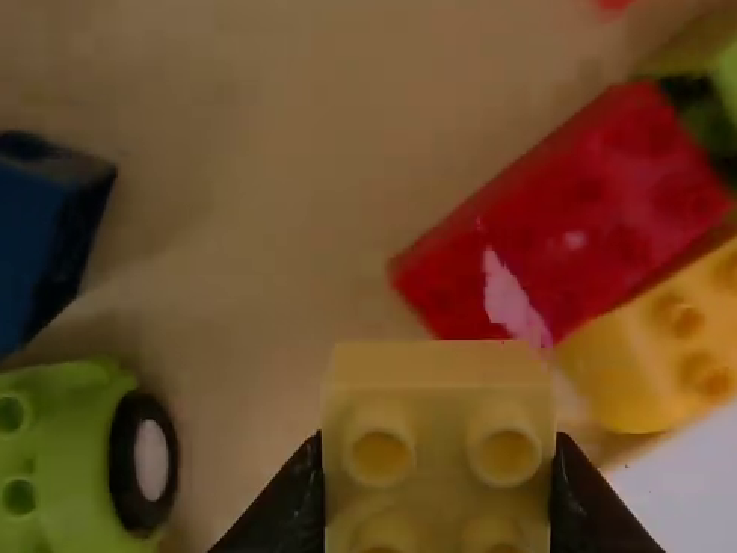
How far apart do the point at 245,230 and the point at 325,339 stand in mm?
31

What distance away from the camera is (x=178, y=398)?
14.5cm

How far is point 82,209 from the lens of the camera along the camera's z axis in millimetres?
117

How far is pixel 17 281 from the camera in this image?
0.340 feet

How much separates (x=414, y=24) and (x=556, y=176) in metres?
0.045

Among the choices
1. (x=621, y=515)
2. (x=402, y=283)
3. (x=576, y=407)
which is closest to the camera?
(x=621, y=515)

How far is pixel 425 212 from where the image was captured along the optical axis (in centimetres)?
13.4

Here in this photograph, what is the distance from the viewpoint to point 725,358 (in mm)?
120

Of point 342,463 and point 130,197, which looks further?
point 130,197

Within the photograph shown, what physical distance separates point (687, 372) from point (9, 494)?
142 mm

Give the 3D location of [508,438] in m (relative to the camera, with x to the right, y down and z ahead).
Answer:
(0.019, 0.022, 0.081)

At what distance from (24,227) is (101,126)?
3.6 centimetres

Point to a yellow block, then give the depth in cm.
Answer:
[440, 386], 8.2 cm

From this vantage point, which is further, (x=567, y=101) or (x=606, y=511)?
(x=567, y=101)

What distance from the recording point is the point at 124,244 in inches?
5.34

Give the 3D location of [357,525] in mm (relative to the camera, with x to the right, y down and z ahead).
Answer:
(-1, 35, 84)

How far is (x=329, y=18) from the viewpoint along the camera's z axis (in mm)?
124

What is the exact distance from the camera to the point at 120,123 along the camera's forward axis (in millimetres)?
129
